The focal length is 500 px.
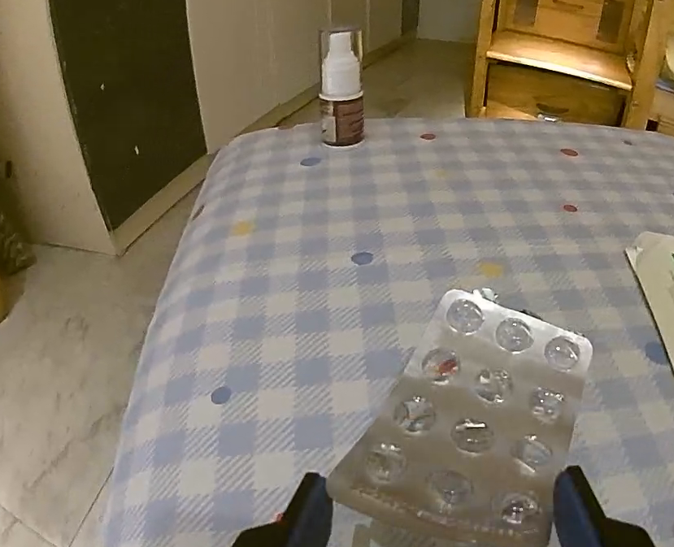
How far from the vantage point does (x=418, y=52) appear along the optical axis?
233.1cm

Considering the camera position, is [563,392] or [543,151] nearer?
[563,392]

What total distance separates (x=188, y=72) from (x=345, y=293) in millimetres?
1108

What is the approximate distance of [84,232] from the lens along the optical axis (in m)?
1.090

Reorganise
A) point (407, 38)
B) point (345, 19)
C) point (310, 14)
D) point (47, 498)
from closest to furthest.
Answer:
point (47, 498)
point (310, 14)
point (345, 19)
point (407, 38)

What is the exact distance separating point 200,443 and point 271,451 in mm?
31

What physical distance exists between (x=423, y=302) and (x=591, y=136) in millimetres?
288

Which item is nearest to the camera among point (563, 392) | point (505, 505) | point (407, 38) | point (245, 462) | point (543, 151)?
point (505, 505)

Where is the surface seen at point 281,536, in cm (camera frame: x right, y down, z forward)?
(-1.2, 4.8, 8.5)

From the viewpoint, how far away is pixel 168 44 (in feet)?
3.459

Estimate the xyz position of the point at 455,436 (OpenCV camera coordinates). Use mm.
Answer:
(32, 45, 131)

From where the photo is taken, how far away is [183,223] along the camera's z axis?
3.854ft

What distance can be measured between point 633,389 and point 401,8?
2530 mm

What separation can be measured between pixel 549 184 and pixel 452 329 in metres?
0.217

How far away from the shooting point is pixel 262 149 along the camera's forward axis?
0.406 meters

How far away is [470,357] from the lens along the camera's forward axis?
0.152 meters

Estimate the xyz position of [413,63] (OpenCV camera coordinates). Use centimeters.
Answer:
(30.5, -97.8, 215.8)

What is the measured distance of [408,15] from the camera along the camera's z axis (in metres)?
2.422

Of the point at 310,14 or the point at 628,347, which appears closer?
the point at 628,347

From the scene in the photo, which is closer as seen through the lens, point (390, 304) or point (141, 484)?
point (141, 484)

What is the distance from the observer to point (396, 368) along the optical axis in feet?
0.673

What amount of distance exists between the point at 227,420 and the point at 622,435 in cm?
15.9

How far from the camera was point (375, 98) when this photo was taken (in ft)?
5.809
